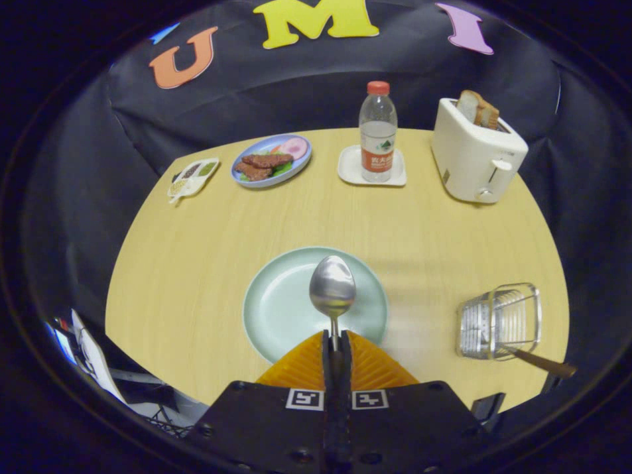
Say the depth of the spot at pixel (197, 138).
around 26.0 inches
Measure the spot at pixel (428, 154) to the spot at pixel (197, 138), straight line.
around 32.1 inches
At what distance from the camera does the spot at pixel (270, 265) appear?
around 12.2 inches
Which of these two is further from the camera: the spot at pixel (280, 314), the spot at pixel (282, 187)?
the spot at pixel (282, 187)
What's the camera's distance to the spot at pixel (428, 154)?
around 16.6 inches
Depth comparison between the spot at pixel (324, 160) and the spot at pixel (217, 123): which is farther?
the spot at pixel (217, 123)
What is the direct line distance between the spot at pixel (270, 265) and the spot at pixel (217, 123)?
around 26.6 inches
